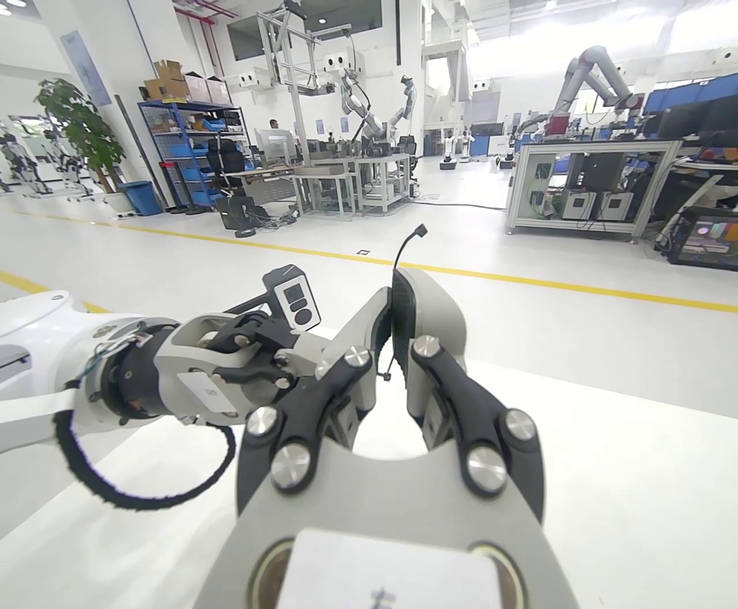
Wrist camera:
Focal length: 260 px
How much distance lies between the spot at pixel column 681, row 191 and the spot at pixel column 557, row 280, point to point? (Unit: metres) Digits only.
1.49

How far does the camera sit from the spot at pixel column 557, row 280? (Unit: metres) Digits only.
2.01

How far apart are the spot at pixel column 425, row 266 and the spot at pixel column 418, row 266 in real space, point to point? (Unit: metres) Digits only.
0.06

Where along the depth axis is the spot at pixel column 557, row 266, counting from the camera? (Unit: metres) Digits only.
2.21

Could you estimate how far the spot at pixel column 418, row 266 is from the camera? (Unit: metres) Digits only.
2.38

